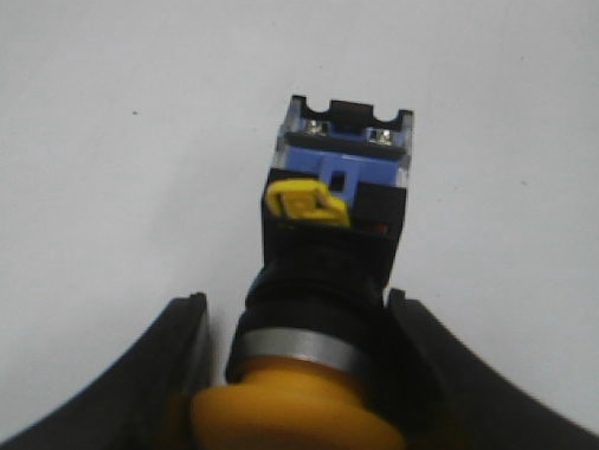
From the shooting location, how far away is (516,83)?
193 mm

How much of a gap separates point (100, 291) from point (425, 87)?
12.0 cm

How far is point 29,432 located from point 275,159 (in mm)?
68

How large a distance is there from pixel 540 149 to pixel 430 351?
0.104 metres

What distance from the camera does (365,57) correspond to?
20.2 cm

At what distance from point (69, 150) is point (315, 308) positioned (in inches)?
4.22

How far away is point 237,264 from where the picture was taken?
151 millimetres

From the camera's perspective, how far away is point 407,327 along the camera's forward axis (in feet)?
0.345

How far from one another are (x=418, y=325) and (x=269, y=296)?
0.028 meters

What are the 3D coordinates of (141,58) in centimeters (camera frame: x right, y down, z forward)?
(-5.5, -5.8, 20.2)

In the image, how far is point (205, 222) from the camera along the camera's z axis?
0.160 meters

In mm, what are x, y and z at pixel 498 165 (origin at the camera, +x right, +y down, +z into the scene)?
(59, -18, 172)

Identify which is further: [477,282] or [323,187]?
[477,282]

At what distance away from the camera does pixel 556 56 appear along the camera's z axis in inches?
7.91

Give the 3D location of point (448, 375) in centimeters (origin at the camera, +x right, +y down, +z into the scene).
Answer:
(2.2, 2.2, 8.8)

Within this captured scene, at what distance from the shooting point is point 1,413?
12.8cm

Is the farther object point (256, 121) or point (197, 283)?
point (256, 121)

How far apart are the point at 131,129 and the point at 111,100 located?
0.016m

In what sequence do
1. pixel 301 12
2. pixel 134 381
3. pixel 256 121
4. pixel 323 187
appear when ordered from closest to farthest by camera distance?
pixel 134 381 < pixel 323 187 < pixel 256 121 < pixel 301 12

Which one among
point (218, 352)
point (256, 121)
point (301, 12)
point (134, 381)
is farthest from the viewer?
point (301, 12)

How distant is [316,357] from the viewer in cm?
9.8

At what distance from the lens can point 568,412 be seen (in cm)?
13.1
